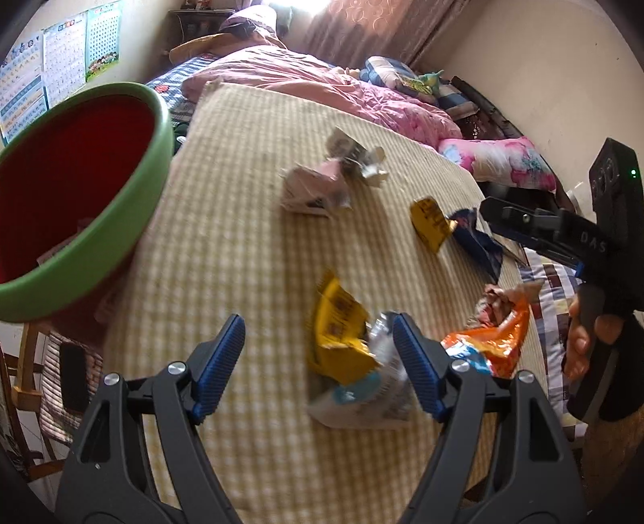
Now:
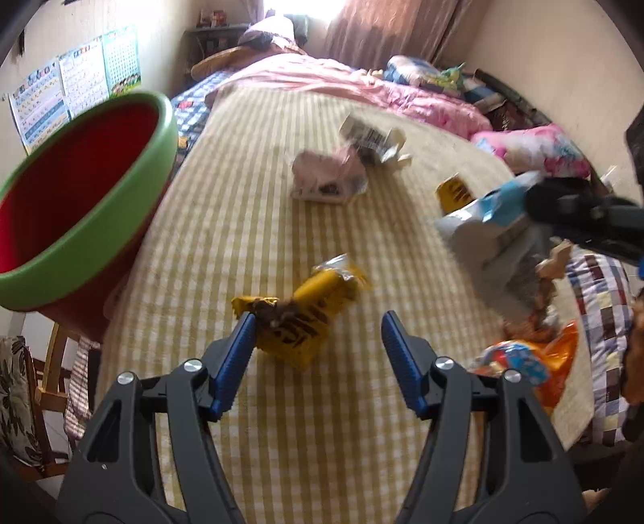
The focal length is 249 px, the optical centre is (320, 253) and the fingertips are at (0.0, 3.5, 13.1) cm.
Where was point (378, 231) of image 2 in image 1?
[357, 244]
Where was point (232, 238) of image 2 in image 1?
[226, 247]
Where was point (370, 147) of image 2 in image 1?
[352, 160]
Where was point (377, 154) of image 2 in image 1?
[359, 169]
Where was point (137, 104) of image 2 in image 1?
[127, 96]
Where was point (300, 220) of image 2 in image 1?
[289, 231]
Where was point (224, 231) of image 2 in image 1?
[219, 240]
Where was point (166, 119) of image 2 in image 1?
[162, 122]
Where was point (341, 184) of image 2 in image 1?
[326, 197]
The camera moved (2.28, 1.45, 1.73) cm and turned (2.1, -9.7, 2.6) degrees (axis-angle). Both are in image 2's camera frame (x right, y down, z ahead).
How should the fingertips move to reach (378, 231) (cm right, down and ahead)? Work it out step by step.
In image 1: (357, 244)
Lens distortion: small
Without the rotation = (357, 244) rotated by (-2.1, 9.7, -2.6) degrees = (401, 250)
Disparity in x = 401 − 378 = 23 px
Pixels from centre = 401 − 320 = 81 px
Depth = (focal length × move right − pixels from centre × move ahead) ÷ disparity = (249 × 2.28 − 81 × 1.73) ÷ 23 = (567.72 − 140.13) ÷ 23 = 427.59 ÷ 23 = 18.6 cm
Right of the camera ≈ 4.5 cm
Down from the camera ≈ -1.6 cm
Offset = (right, down, depth) − fingertips = (4.5, -1.6, 18.6) − (0.0, 3.5, 13.1) = (4.5, -5.1, 5.5) cm
If I closed now, would that point be between the fingertips? no
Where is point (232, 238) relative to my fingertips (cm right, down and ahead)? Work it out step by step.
In image 1: (226, 247)
Lens distortion: small
Without the rotation = (226, 247) rotated by (-2.1, 9.7, -2.6) degrees = (272, 259)
Disparity in x = 272 − 232 = 40 px
Pixels from centre = 272 − 320 = -48 px
Depth = (focal length × move right − pixels from centre × move ahead) ÷ disparity = (249 × 2.28 − (-48) × 1.73) ÷ 40 = (567.72 − (-83.04)) ÷ 40 = 650.76 ÷ 40 = 16.3 cm
Right of the camera ≈ -6.1 cm
Down from the camera ≈ -1.0 cm
Offset = (right, down, depth) − fingertips = (-6.1, -1.0, 16.3) − (0.0, 3.5, 13.1) = (-6.1, -4.5, 3.2) cm
If I closed now, would that point be between the fingertips? no
